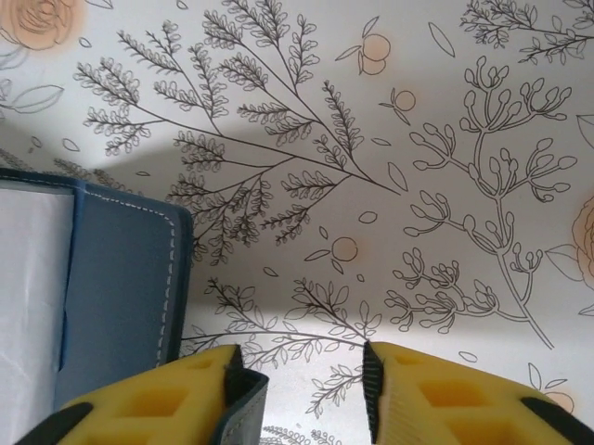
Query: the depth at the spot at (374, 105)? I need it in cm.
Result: The spot at (374, 105) sits about 12.3 cm away.
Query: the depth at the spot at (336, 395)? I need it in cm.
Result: The spot at (336, 395) sits about 13.4 cm away.
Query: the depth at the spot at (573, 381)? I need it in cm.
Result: The spot at (573, 381) sits about 12.7 cm away.
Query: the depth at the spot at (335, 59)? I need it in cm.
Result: The spot at (335, 59) sits about 12.3 cm away.
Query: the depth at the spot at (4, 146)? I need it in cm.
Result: The spot at (4, 146) sits about 13.4 cm away.
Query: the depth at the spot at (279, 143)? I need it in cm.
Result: The spot at (279, 143) sits about 12.7 cm away.
